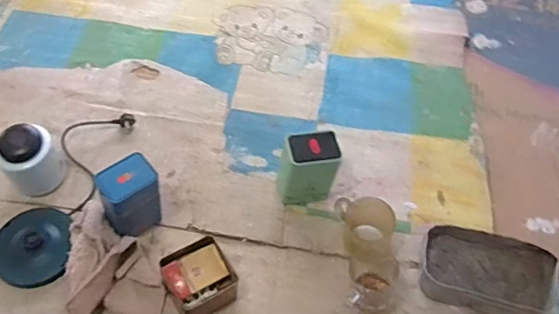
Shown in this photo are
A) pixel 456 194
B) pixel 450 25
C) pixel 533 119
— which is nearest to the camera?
pixel 456 194

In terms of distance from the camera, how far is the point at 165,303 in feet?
2.56

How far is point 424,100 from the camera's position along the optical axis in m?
1.05

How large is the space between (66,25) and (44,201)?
454 mm

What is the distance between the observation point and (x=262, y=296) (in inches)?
32.12

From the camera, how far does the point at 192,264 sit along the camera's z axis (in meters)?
0.78

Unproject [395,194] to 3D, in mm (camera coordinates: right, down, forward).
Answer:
(209, 68, 935)

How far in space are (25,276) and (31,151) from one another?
200mm

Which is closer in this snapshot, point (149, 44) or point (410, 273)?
point (410, 273)

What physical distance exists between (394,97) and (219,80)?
1.197ft

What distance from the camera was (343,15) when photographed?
118.6 centimetres

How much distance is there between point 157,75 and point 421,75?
0.56 meters

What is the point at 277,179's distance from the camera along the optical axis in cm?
92.7

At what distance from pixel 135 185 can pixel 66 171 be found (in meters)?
0.21

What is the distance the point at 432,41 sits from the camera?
113.9 cm

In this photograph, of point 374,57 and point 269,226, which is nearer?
point 269,226

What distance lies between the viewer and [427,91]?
106.1 centimetres

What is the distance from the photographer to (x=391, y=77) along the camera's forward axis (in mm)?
1078

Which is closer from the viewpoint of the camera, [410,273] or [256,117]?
[410,273]

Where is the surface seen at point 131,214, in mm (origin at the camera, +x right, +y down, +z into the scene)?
(-230, 89, 778)

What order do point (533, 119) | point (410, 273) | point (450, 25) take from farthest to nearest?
point (450, 25) > point (533, 119) > point (410, 273)

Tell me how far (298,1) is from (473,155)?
54.1 centimetres

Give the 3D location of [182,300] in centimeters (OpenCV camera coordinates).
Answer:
(-14.7, 21.8, 76.8)
